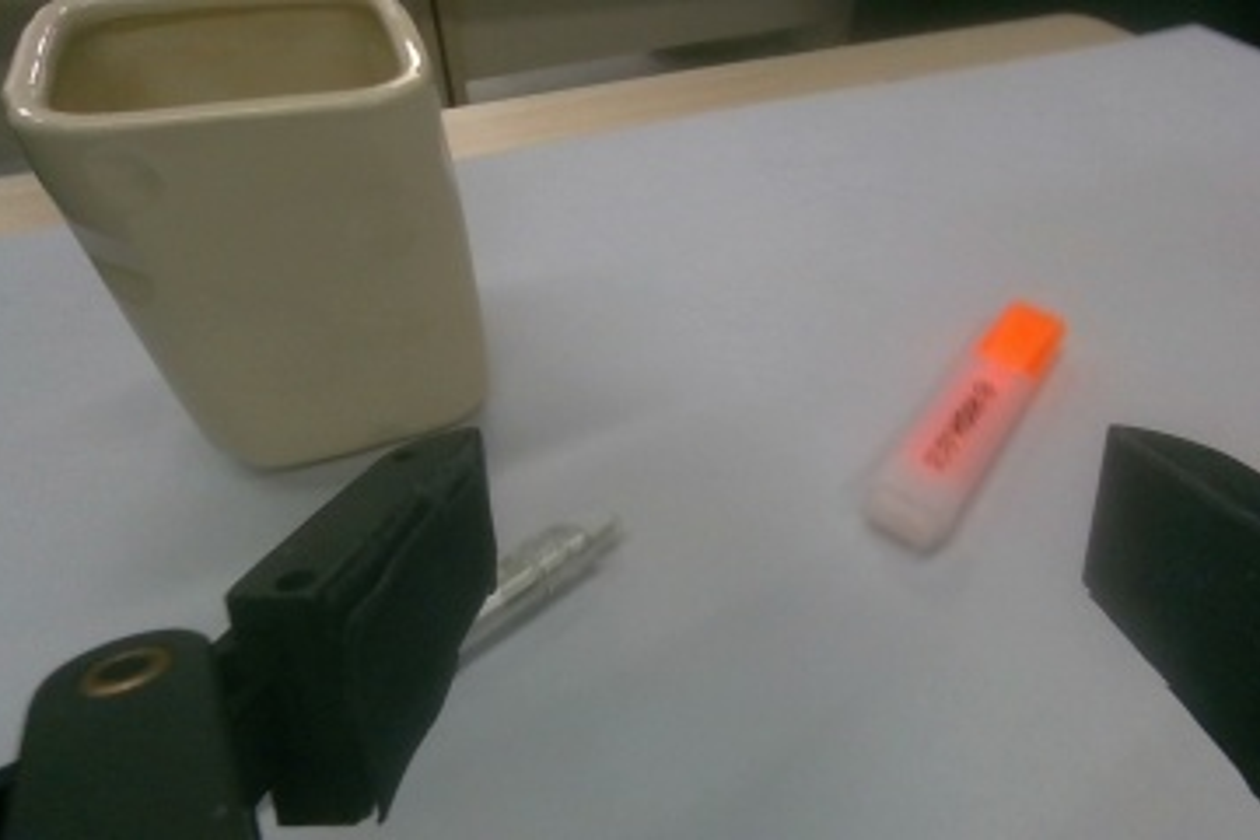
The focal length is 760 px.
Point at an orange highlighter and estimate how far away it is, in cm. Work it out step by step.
Position in the image: (932, 474)
Endpoints: (936, 403), (1002, 443)
Span in the image = sqrt((1002 - 936)^2 + (443 - 403)^2) = 77 px
True span: about 2.4 cm
Depth = focal length * true span / span in the image = 760 * 2.4 / 77 = 23.7 cm
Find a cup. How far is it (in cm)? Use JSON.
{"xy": [229, 131], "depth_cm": 15.0}
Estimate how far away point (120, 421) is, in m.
0.227
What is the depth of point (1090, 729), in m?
0.182
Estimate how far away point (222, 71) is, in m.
0.204
